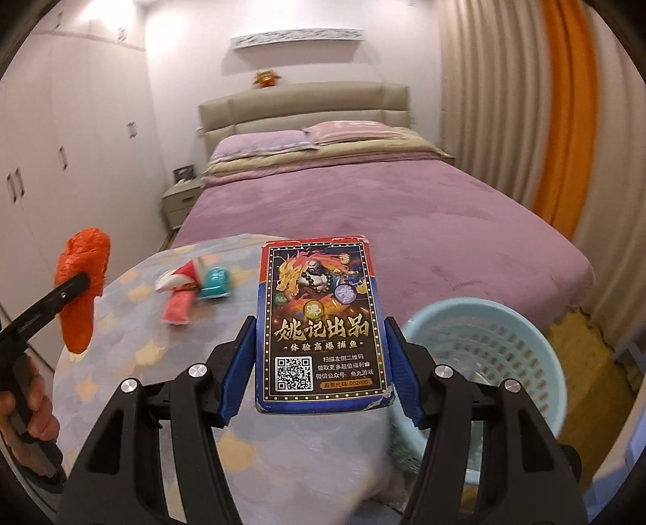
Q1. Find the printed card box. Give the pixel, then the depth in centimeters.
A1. column 318, row 323, 11.2 centimetres

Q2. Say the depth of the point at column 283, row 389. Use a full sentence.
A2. From the viewpoint of this photo, the point at column 283, row 389 is 9.5 centimetres away.

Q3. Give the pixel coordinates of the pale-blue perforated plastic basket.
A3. column 504, row 351

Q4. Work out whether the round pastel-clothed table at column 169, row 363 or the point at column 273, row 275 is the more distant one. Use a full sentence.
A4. Seen from the camera, of the round pastel-clothed table at column 169, row 363 and the point at column 273, row 275 the further one is the round pastel-clothed table at column 169, row 363.

